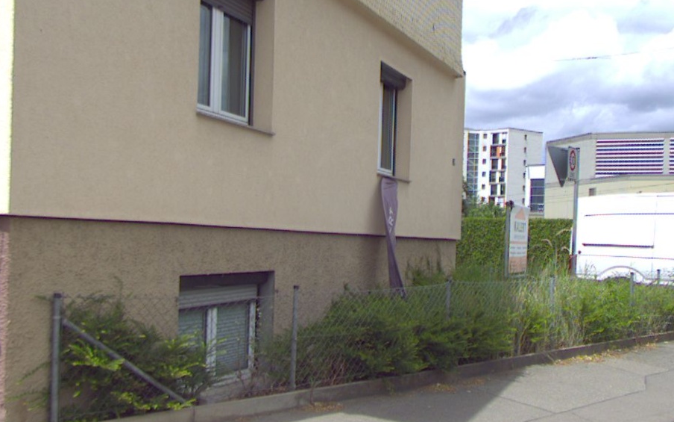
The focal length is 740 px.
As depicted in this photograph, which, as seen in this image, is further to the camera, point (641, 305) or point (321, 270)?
point (641, 305)

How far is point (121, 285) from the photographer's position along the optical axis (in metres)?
5.23

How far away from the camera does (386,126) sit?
10732 millimetres

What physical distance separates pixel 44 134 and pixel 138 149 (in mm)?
875

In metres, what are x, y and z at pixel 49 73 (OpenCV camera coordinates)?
(-1.80, -0.83, 4.59)

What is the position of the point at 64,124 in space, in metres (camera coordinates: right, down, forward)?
(-1.76, -0.54, 4.72)

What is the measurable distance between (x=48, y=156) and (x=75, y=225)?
487 mm

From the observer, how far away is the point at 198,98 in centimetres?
600

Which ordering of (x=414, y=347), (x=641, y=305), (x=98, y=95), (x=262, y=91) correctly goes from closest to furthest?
1. (x=98, y=95)
2. (x=414, y=347)
3. (x=262, y=91)
4. (x=641, y=305)

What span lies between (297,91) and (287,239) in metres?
1.43

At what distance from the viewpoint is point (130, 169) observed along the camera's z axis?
17.3 ft

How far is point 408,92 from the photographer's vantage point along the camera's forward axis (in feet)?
34.8

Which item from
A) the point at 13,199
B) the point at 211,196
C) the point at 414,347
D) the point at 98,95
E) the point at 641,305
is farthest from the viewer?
the point at 641,305

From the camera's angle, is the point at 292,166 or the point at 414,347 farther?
the point at 292,166

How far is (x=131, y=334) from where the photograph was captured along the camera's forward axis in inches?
197

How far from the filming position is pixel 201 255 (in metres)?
6.12

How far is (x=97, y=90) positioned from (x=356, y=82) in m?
4.27

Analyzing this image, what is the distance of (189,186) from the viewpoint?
19.4ft

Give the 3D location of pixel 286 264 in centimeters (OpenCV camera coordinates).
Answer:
(-51, 51, 739)

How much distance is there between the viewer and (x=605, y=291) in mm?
9609

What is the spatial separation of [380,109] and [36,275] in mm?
6295

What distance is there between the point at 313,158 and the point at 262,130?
1072mm

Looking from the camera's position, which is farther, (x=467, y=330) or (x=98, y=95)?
(x=467, y=330)
